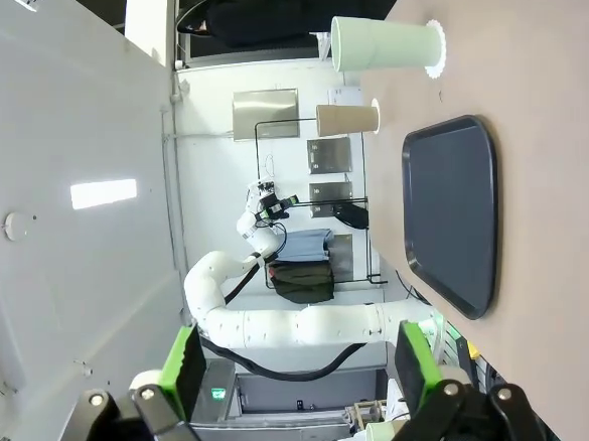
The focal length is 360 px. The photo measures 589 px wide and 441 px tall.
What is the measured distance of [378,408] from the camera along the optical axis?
323.4cm

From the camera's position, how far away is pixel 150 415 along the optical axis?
0.263 feet

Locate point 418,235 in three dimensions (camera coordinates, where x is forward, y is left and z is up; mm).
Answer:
(669, -237, -27)

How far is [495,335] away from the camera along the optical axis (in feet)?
1.259

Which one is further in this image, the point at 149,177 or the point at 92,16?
the point at 149,177

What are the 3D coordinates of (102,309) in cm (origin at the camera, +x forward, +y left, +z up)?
(260.5, 155.7, -71.4)

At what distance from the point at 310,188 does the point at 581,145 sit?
417.2 centimetres

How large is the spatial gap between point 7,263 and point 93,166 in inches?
47.12

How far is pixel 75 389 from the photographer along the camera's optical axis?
80.79 inches

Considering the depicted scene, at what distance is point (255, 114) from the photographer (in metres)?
4.279

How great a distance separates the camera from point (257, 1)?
198.7 centimetres

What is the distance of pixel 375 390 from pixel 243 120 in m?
4.047

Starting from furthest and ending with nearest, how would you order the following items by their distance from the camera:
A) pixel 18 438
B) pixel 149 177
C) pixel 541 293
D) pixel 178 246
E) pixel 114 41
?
1. pixel 178 246
2. pixel 149 177
3. pixel 114 41
4. pixel 18 438
5. pixel 541 293

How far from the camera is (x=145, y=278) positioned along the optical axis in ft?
11.536

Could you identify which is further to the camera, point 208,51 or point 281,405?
point 281,405

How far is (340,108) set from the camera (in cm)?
90.4

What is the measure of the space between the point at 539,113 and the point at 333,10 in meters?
2.106

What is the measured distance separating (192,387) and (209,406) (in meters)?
5.541

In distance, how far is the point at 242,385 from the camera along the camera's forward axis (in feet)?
15.648

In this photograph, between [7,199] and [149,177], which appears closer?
[7,199]

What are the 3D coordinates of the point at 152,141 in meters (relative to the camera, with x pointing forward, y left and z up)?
(3.772, 1.572, 0.883)

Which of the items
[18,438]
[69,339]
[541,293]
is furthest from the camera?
[69,339]

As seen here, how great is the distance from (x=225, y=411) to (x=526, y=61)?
5.532 m
